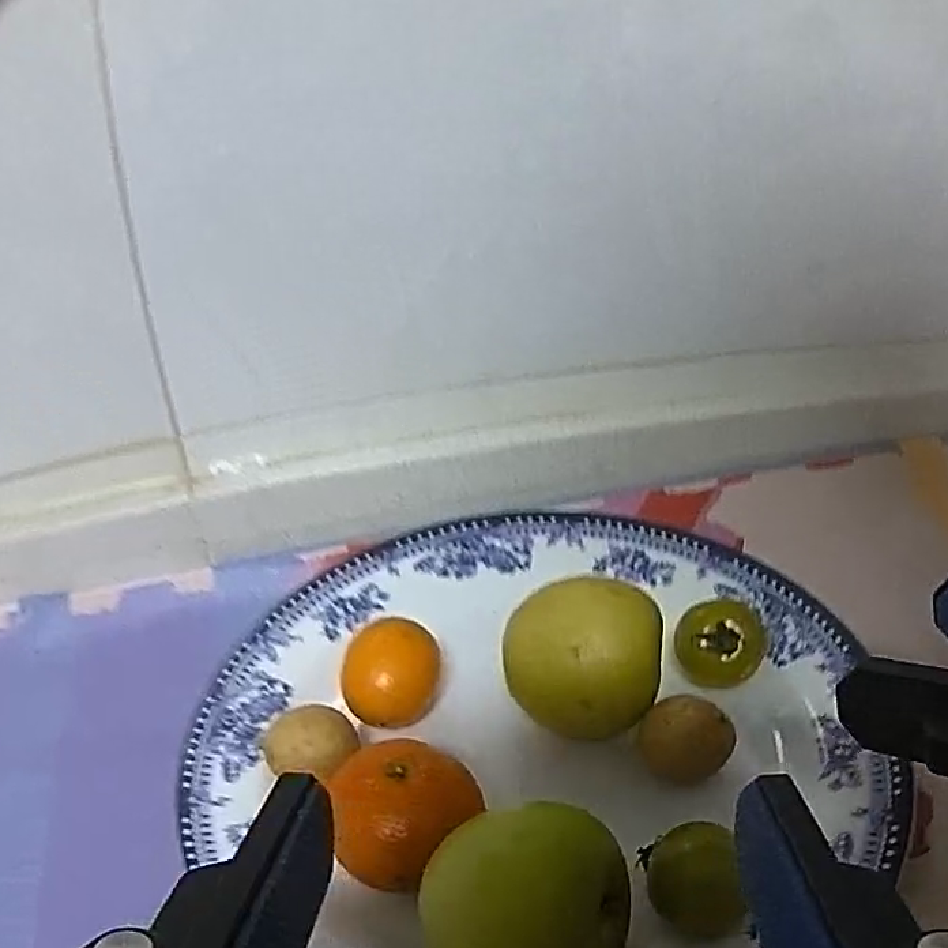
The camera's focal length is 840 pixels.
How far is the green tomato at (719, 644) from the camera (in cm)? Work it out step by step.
Real size ≈ 2.9 cm
Endpoints: (705, 601), (734, 686)
Apparent size = √((734 - 705)² + (686 - 601)²) = 90 px
Distance from the camera = focal length · real size / apparent size = 840 · 2.9 / 90 = 27.1 cm
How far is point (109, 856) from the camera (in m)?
0.220
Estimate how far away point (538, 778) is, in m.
0.244
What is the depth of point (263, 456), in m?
0.310
